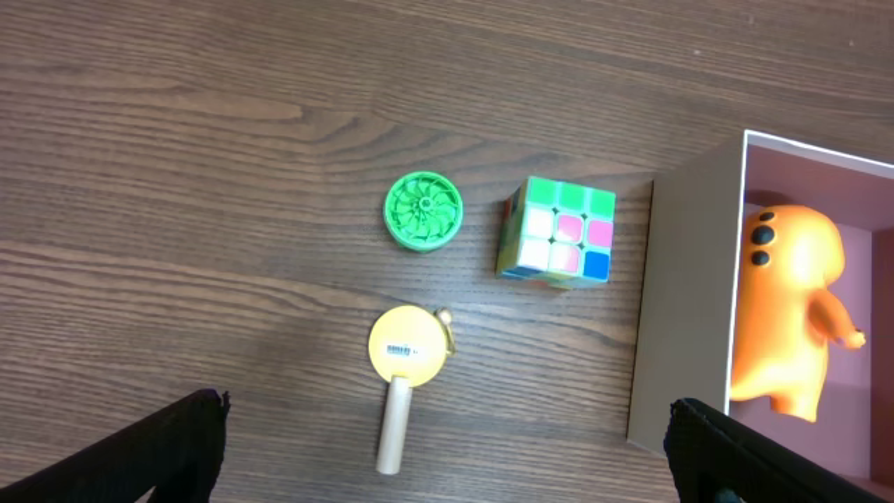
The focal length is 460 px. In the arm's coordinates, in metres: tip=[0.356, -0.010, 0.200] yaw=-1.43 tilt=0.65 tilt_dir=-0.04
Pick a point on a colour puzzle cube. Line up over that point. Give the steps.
Colour puzzle cube: pixel (553, 253)
Spot straight below the gripper: (404, 362)
Offset right in the image: about 0.083 m
Offset up in the image: about 0.064 m
Image right, in the arm's axes = (cos(yaw), sin(yaw)) = (cos(-1.43), sin(-1.43)) = (0.140, -0.990)
Image up, in the arm's axes = (-sin(yaw), cos(yaw)) = (0.990, 0.140)
Move = offset right * image right + offset up * image up = 0.083 * (0.140, -0.990) + 0.064 * (0.990, 0.140) = (0.075, -0.073) m
New position = tip + move = (0.356, -0.010) + (0.075, -0.073) = (0.431, -0.083) m
Length of the move = sqrt(0.075^2 + (-0.073)^2) = 0.105 m
Already lined up (within 0.02 m)? 0.105 >= 0.02, so no
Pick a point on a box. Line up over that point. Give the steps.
Box: pixel (764, 169)
Spot straight below the gripper: (404, 362)
Offset right in the image: about 0.223 m
Offset up in the image: about 0.122 m
Image right, in the arm's axes = (cos(yaw), sin(yaw)) = (cos(-1.43), sin(-1.43)) = (0.140, -0.990)
Image up, in the arm's axes = (-sin(yaw), cos(yaw)) = (0.990, 0.140)
Move = offset right * image right + offset up * image up = 0.223 * (0.140, -0.990) + 0.122 * (0.990, 0.140) = (0.152, -0.204) m
New position = tip + move = (0.356, -0.010) + (0.152, -0.204) = (0.508, -0.214) m
Length of the move = sqrt(0.152^2 + (-0.204)^2) = 0.254 m
Already lined up (within 0.02 m)? 0.254 >= 0.02, so no
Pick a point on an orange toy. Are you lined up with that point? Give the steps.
Orange toy: pixel (792, 315)
Spot straight below the gripper: (404, 362)
Offset right in the image: about 0.230 m
Offset up in the image: about 0.030 m
Image right, in the arm's axes = (cos(yaw), sin(yaw)) = (cos(-1.43), sin(-1.43)) = (0.140, -0.990)
Image up, in the arm's axes = (-sin(yaw), cos(yaw)) = (0.990, 0.140)
Move = offset right * image right + offset up * image up = 0.230 * (0.140, -0.990) + 0.030 * (0.990, 0.140) = (0.062, -0.224) m
New position = tip + move = (0.356, -0.010) + (0.062, -0.224) = (0.418, -0.234) m
Length of the move = sqrt(0.062^2 + (-0.224)^2) = 0.232 m
Lined up (within 0.02 m)? 0.232 >= 0.02, so no
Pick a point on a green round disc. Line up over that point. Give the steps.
Green round disc: pixel (423, 201)
Spot straight below the gripper: (404, 362)
Offset right in the image: about 0.009 m
Offset up in the image: about 0.102 m
Image right, in the arm's axes = (cos(yaw), sin(yaw)) = (cos(-1.43), sin(-1.43)) = (0.140, -0.990)
Image up, in the arm's axes = (-sin(yaw), cos(yaw)) = (0.990, 0.140)
Move = offset right * image right + offset up * image up = 0.009 * (0.140, -0.990) + 0.102 * (0.990, 0.140) = (0.102, 0.005) m
New position = tip + move = (0.356, -0.010) + (0.102, 0.005) = (0.458, -0.005) m
Length of the move = sqrt(0.102^2 + 0.005^2) = 0.102 m
Already lined up (within 0.02 m)? 0.102 >= 0.02, so no
